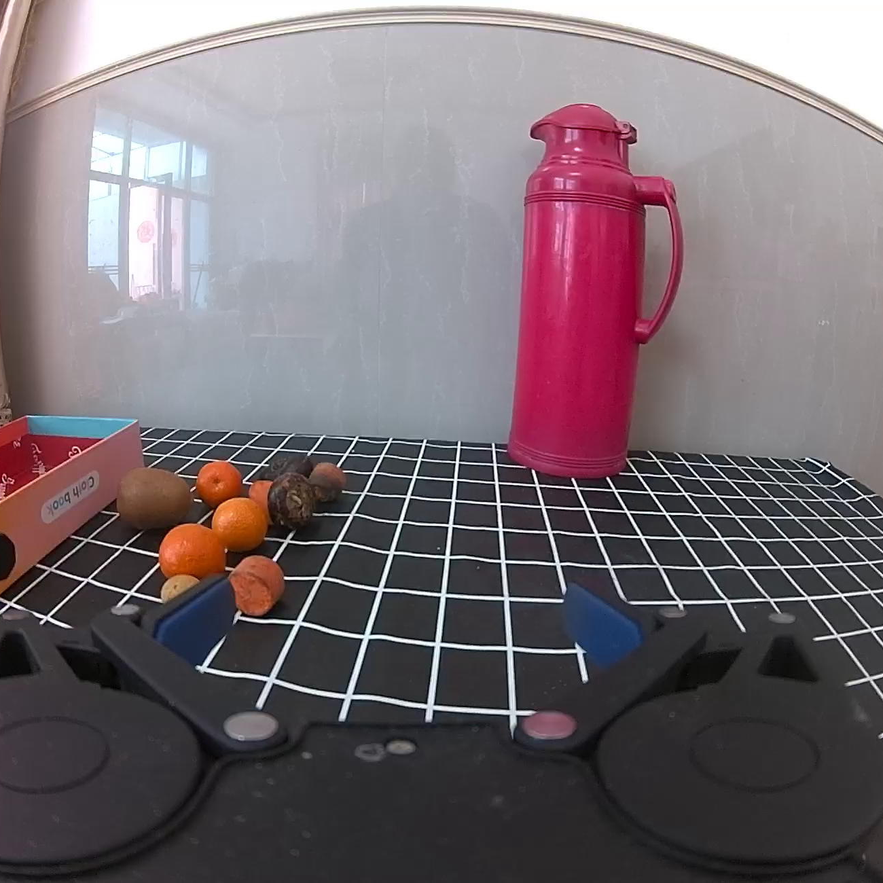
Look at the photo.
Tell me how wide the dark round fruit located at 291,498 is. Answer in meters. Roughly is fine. 0.03 m
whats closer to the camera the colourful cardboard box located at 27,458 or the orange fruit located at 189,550 the orange fruit
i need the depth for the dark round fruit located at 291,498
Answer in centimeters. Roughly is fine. 36 cm
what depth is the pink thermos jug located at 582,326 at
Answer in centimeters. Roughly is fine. 44 cm
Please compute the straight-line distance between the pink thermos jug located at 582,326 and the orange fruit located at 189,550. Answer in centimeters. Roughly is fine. 38 cm
